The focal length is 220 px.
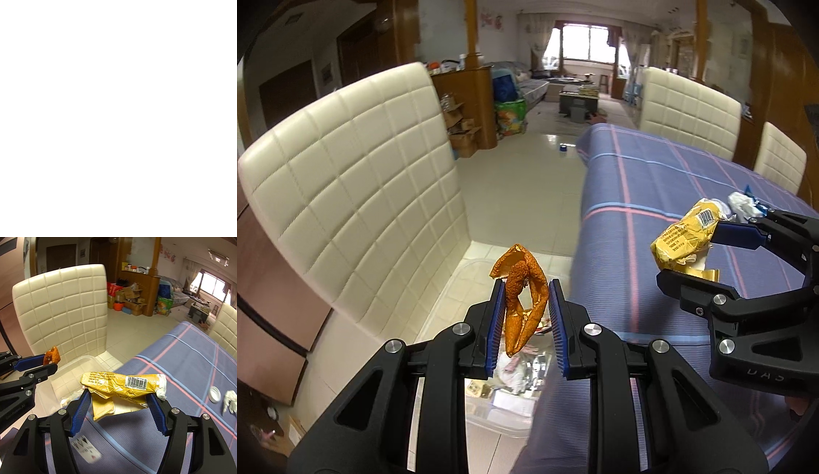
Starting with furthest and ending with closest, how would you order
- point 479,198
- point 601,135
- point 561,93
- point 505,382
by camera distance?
1. point 561,93
2. point 479,198
3. point 601,135
4. point 505,382

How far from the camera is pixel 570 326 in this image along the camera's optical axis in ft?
0.261

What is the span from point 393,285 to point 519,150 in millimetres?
2029

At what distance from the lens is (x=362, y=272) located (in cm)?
27.6

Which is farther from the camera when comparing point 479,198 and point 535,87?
point 535,87

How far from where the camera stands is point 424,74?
0.315 meters

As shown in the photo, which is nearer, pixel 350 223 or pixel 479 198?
pixel 350 223

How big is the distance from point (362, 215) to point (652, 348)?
367mm

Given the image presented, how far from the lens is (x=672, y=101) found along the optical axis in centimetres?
50.3

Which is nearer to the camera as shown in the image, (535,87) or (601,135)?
(601,135)

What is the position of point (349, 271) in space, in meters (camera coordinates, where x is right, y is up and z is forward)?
(-0.261, -0.054, 0.250)

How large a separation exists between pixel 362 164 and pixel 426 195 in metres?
0.160

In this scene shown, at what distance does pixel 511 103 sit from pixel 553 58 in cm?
376.9

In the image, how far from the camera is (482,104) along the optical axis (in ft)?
6.099

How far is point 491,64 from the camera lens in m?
3.232

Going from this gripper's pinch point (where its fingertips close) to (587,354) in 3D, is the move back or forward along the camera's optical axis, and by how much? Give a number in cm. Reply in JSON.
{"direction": "back", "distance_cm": 6.3}

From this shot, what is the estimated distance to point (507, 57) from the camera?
3.759 m

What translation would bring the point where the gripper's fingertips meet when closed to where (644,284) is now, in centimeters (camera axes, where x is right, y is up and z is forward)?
(10.9, -1.2, 5.5)

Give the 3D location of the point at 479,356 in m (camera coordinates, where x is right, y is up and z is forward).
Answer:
(-0.016, -0.040, 0.066)

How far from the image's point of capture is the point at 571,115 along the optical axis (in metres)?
2.829

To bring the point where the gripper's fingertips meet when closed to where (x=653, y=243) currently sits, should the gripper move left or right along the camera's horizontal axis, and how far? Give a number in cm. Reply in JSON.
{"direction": "right", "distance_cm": 7.2}

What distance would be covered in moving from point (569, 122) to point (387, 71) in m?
3.037

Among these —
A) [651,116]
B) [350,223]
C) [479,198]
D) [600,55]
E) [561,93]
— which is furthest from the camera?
[600,55]

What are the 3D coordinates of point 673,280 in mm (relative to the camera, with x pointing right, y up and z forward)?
(82, -26, 104)

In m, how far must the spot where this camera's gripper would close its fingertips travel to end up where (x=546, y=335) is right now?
0.336

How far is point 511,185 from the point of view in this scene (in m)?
1.687

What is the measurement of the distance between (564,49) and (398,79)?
5.942 metres
